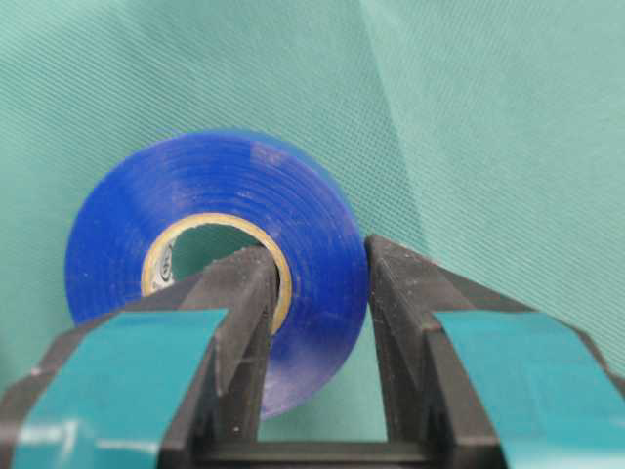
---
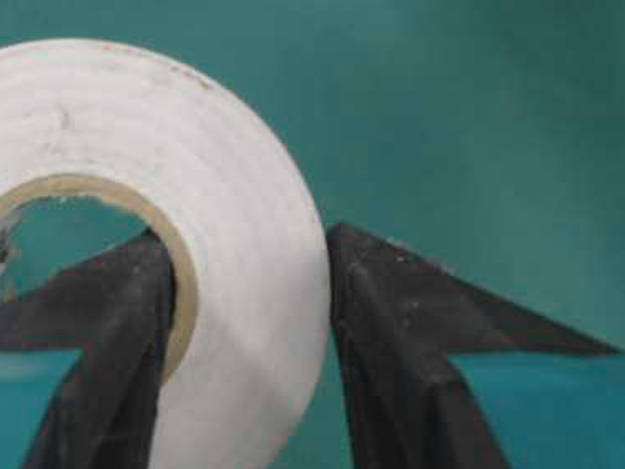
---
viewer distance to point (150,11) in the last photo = 24.1 cm
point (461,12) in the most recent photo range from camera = 24.6 cm
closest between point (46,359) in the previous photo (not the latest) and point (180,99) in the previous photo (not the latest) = Point (46,359) in the previous photo (not the latest)
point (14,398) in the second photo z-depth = 8.5 cm
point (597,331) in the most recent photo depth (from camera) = 24.6 cm
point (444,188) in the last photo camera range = 24.5 cm
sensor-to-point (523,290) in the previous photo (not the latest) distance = 18.2 cm
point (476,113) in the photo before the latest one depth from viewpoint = 17.4 cm
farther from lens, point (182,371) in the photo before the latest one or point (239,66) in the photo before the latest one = Point (239,66) in the photo before the latest one
